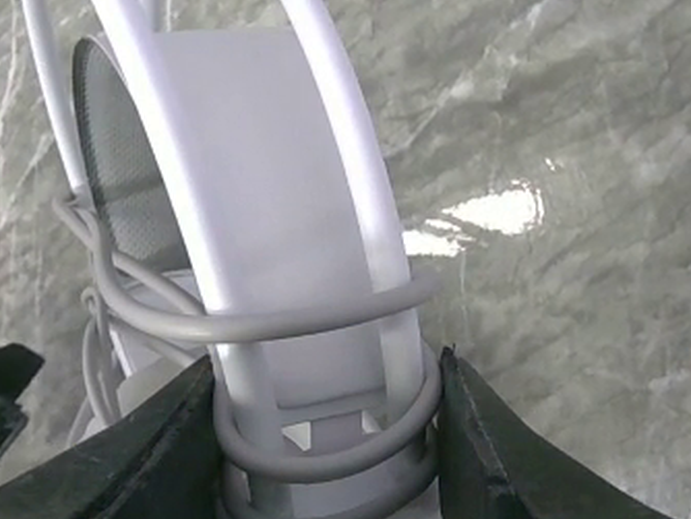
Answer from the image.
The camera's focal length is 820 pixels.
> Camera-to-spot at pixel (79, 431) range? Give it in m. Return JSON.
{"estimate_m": 0.390}
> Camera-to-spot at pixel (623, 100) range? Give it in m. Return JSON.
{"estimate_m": 0.267}
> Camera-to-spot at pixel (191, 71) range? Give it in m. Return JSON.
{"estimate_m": 0.138}
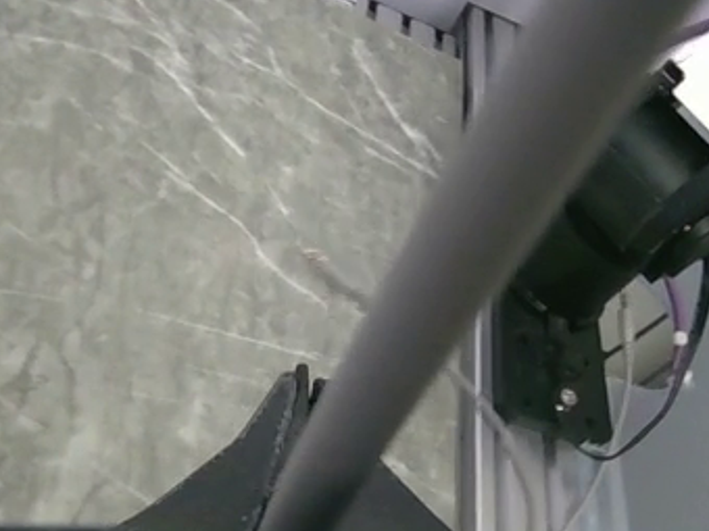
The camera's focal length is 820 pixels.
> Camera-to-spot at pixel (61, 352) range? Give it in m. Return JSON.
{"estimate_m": 0.345}
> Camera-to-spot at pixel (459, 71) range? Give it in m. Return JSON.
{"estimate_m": 0.617}
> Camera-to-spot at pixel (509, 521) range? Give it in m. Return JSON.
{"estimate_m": 0.387}
